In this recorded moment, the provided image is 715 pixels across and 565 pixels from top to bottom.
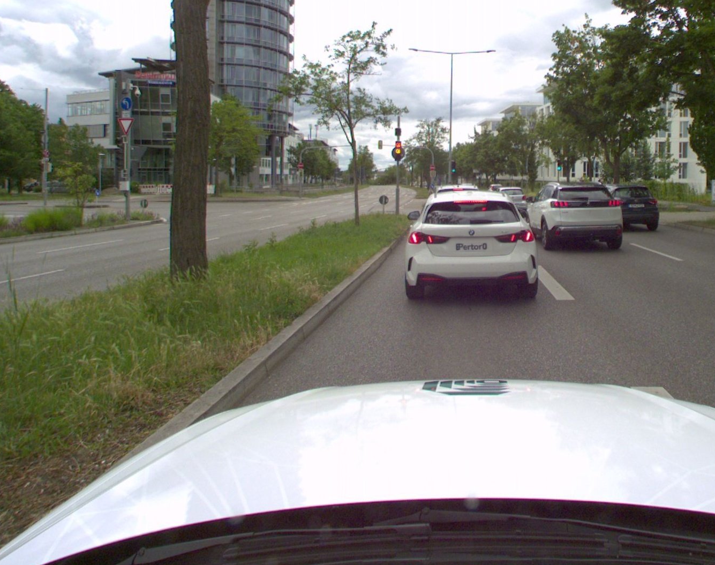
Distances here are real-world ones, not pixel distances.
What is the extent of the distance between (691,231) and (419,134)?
65258mm

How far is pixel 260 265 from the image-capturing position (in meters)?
8.18

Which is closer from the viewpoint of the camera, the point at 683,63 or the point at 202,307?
the point at 202,307

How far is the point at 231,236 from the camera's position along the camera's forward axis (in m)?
17.5

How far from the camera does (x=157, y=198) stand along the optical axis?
2075 inches

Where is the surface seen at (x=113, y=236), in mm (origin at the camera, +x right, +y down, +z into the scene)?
(-7928, -1665, 19365)

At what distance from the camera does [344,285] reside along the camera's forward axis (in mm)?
7530

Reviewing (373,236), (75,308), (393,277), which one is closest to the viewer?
(75,308)

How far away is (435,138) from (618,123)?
47.1 metres

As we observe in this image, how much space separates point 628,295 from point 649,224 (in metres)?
10.0

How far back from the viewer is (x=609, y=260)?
9695mm

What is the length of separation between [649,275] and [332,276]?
5.19m

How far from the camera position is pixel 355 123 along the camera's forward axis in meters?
15.6

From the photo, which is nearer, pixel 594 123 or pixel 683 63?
pixel 683 63

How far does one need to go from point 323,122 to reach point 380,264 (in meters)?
8.01

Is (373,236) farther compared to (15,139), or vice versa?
(15,139)

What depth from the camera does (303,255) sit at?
9.76 meters

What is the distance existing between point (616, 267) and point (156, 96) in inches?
2984

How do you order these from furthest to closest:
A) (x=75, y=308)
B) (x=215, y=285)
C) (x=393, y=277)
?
(x=393, y=277)
(x=215, y=285)
(x=75, y=308)

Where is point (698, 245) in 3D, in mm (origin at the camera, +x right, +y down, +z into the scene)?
(8240, -763, 11346)

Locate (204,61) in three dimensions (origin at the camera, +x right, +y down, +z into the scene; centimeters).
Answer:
(-189, -276, 668)

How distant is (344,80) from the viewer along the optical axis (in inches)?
591

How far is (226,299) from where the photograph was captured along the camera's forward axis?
6274 millimetres
